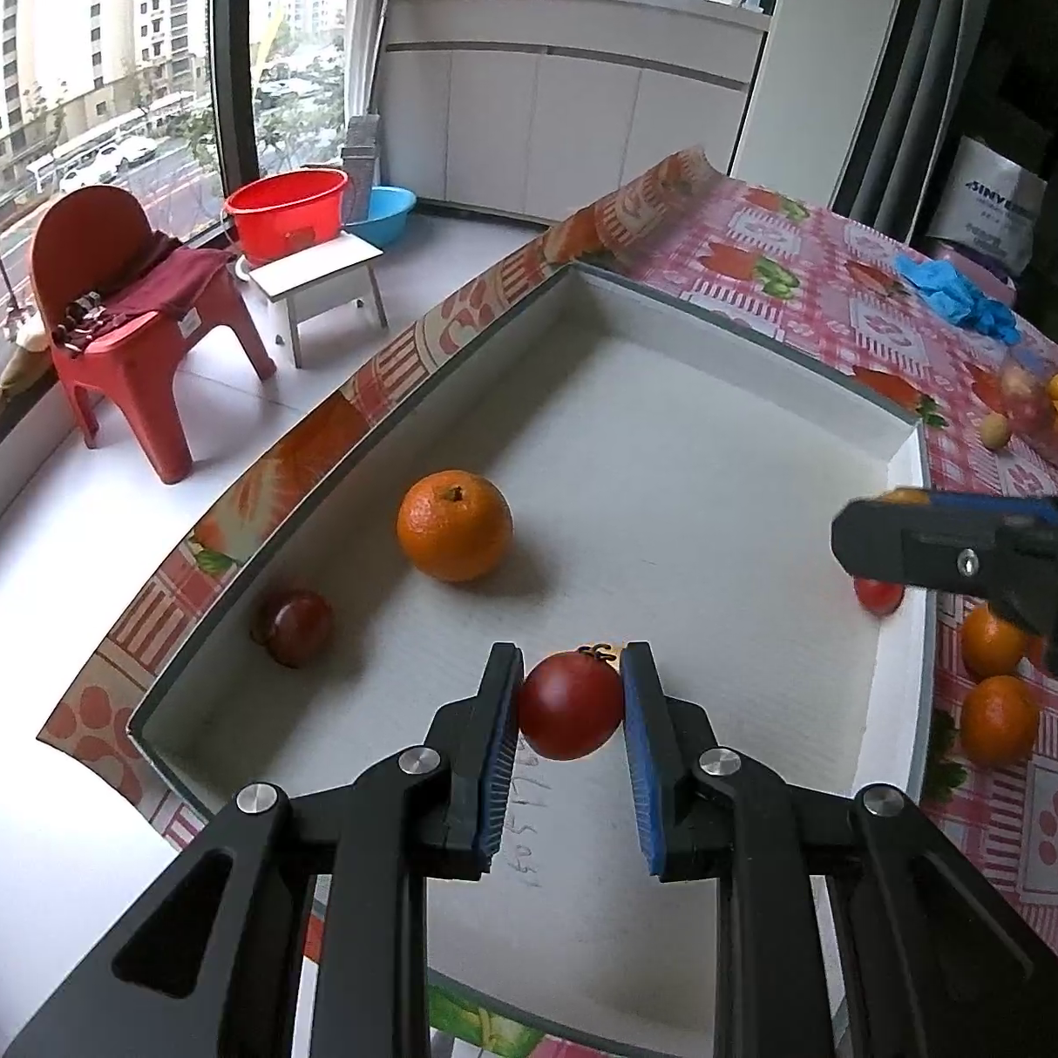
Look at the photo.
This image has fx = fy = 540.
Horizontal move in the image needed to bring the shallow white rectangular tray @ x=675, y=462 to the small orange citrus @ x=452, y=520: left.
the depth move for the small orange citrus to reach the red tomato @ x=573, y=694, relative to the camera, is closer
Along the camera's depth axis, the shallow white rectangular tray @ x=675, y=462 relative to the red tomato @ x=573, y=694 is farther.
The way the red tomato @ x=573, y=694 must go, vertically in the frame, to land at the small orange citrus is up.
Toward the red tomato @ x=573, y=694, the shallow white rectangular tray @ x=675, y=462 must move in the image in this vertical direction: down.
